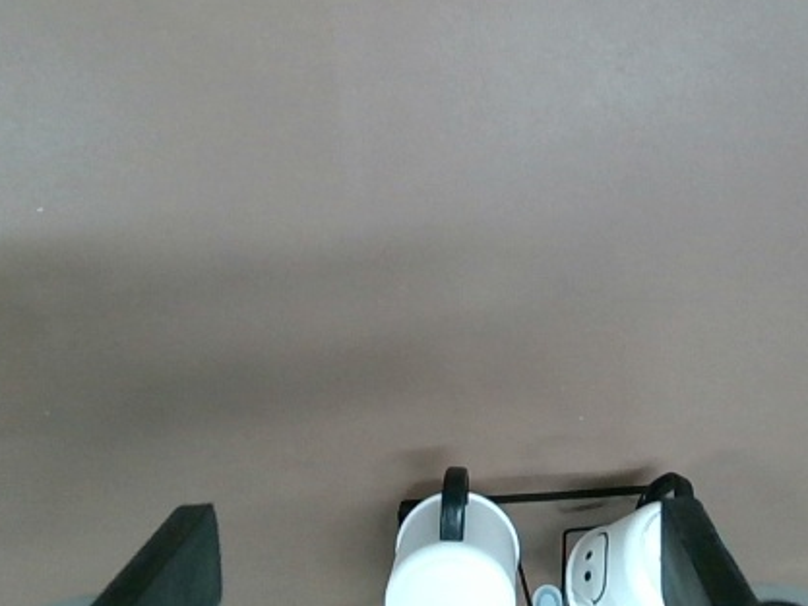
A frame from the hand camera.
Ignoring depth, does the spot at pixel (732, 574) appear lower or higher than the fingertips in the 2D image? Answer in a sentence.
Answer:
In the 2D image, the spot at pixel (732, 574) appears lower than the fingertips.
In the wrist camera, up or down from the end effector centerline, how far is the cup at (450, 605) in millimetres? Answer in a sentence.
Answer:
In the gripper frame, the vertical correction needed to align with the cup at (450, 605) is 216 millimetres down.
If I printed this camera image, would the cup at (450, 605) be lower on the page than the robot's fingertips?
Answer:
Yes.
